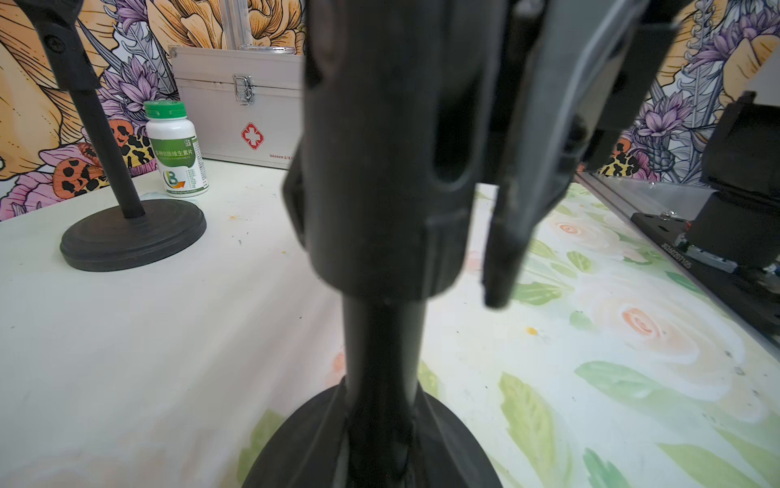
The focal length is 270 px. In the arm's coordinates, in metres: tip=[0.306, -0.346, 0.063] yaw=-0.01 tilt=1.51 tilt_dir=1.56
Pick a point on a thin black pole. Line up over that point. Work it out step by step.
Thin black pole: pixel (85, 97)
Spot straight below the gripper: (371, 481)
Error right in the image ≈ -0.244 m
Error up in the image ≈ 0.186 m
Image right, in the arm's axes = (cos(yaw), sin(yaw)) = (cos(-0.01), sin(-0.01)) = (1.000, -0.010)
Image up, in the arm's axes = (-sin(yaw), cos(yaw)) = (0.010, 1.000)
Move = error right × image right + error up × image up = -0.244 × (1.000, -0.010) + 0.186 × (0.010, 1.000) = (-0.242, 0.188) m
Target = tip + move = (0.306, -0.346) + (-0.242, 0.188) = (0.064, -0.158) m
Length of the move = √((-0.242)² + 0.188²) = 0.306 m
Already lined up (within 0.02 m)? 0.306 ≥ 0.02, so no
